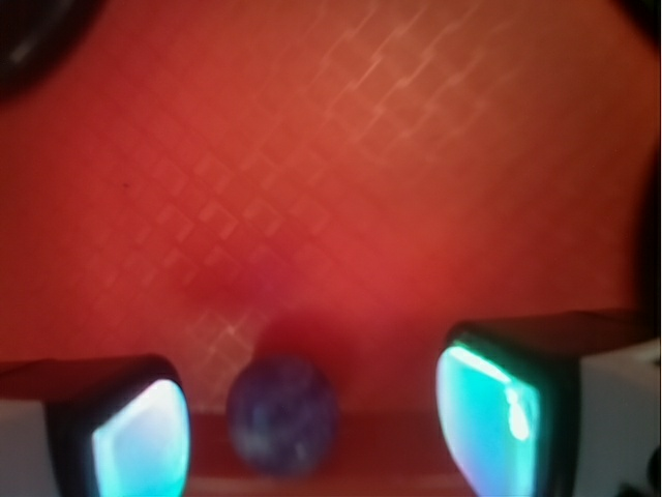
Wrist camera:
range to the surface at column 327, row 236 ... 8.1 cm.
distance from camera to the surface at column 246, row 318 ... 8.6 cm.
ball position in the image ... column 283, row 414
